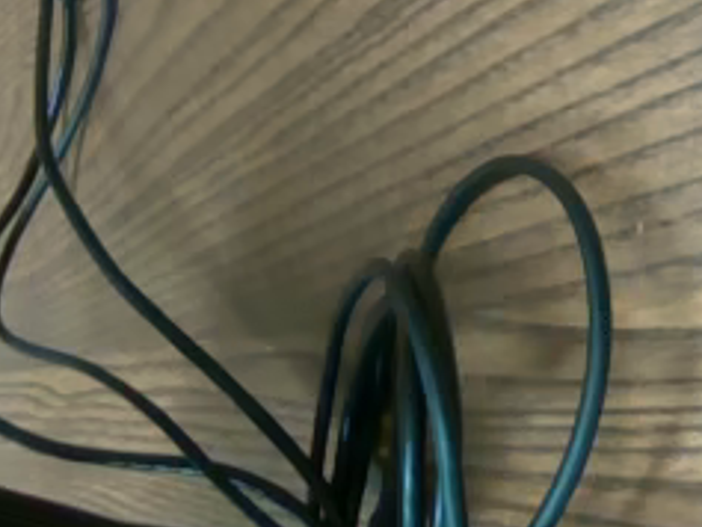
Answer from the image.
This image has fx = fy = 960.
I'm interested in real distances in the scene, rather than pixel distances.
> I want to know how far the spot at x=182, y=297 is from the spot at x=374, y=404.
Roughly 0.118 metres
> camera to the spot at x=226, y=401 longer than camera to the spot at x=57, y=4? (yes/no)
No
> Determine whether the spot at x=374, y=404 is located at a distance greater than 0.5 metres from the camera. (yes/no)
No
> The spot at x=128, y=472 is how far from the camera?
Roughly 0.374 metres
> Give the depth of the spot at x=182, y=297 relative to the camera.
Roughly 0.330 metres
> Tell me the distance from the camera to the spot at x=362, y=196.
Roughly 0.253 metres
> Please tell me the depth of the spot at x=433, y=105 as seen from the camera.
Roughly 0.231 metres
